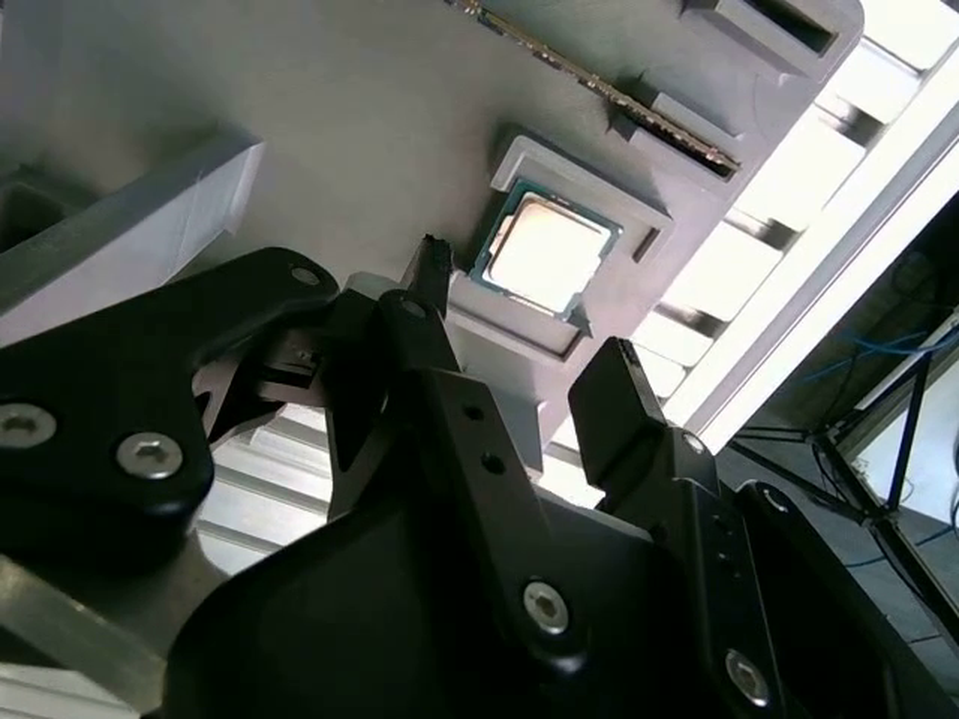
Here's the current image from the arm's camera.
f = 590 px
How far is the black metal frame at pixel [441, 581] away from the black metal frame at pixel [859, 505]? The direct distance between the black metal frame at pixel [441, 581] and the black metal frame at pixel [859, 505] works out to 1195 millimetres.
